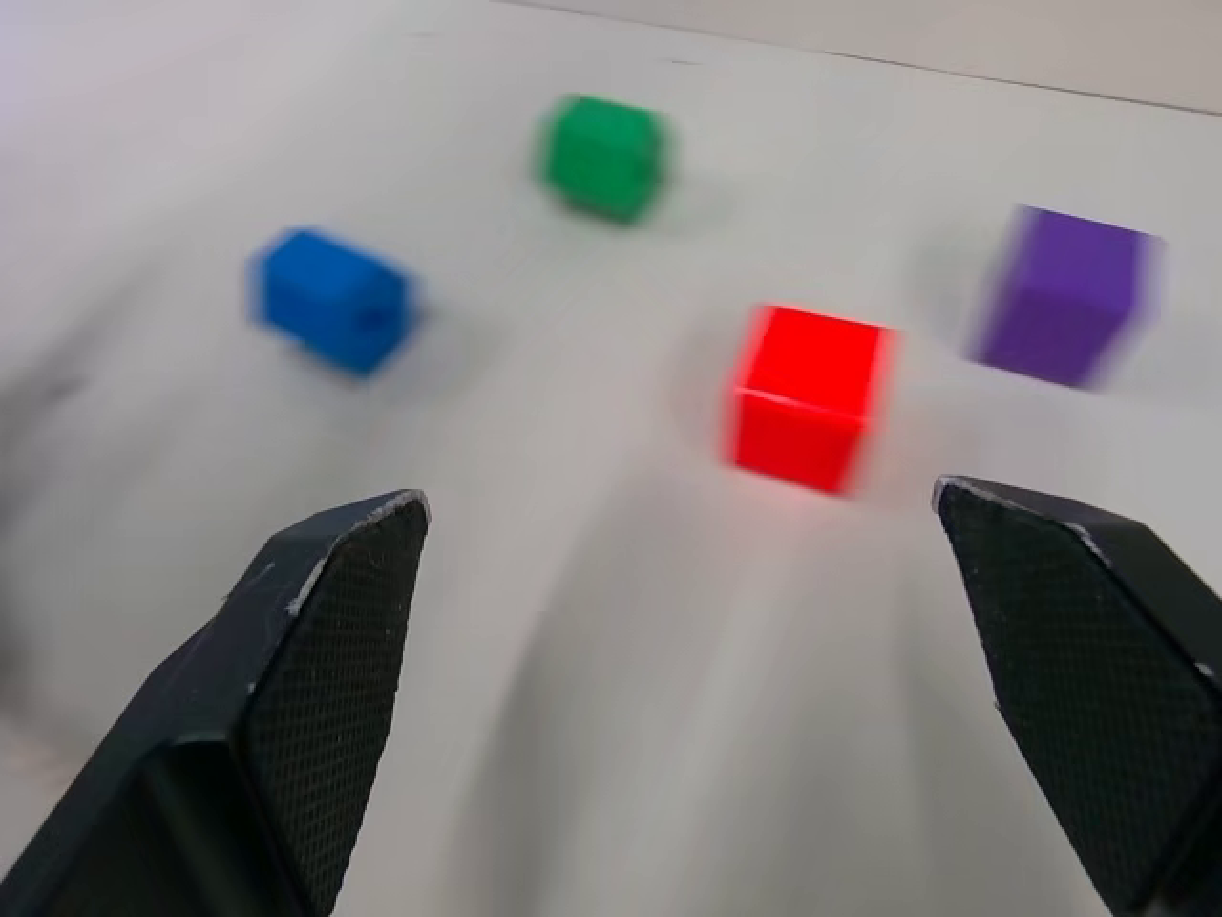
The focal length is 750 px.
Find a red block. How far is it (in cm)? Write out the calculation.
Location: (810, 396)
Opposite edges: (784, 480), (825, 315)
Size in the image = √((825 - 784)² + (480 - 315)²) = 170 px
True size ≈ 3.8 cm
Distance from the camera = focal length · true size / size in the image = 750 · 3.8 / 170 = 16.8 cm
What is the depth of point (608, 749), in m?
0.142
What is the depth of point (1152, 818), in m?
0.064
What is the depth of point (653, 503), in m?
0.174
